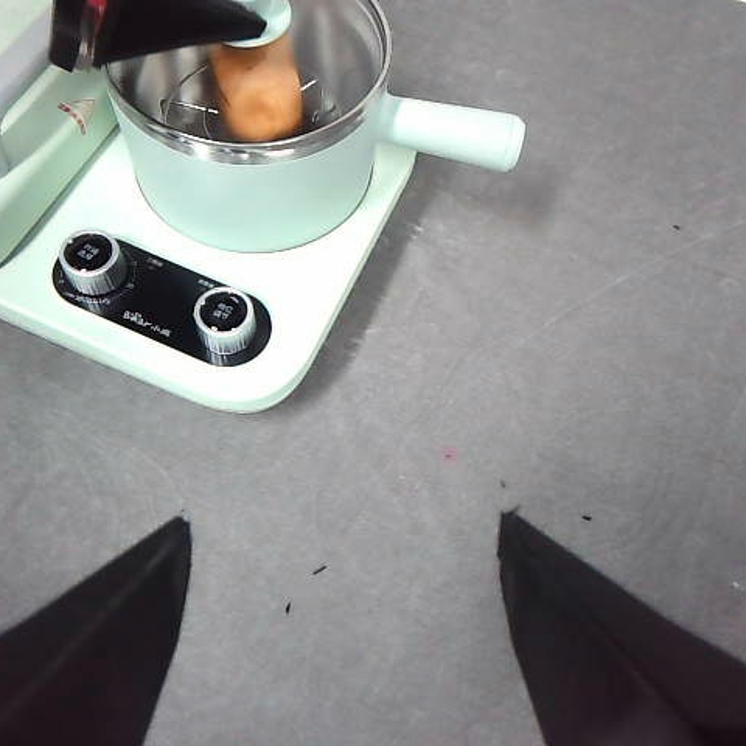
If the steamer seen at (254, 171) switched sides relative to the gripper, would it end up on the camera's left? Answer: No.
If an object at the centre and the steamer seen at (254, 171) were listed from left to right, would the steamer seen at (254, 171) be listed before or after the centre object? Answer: Before.
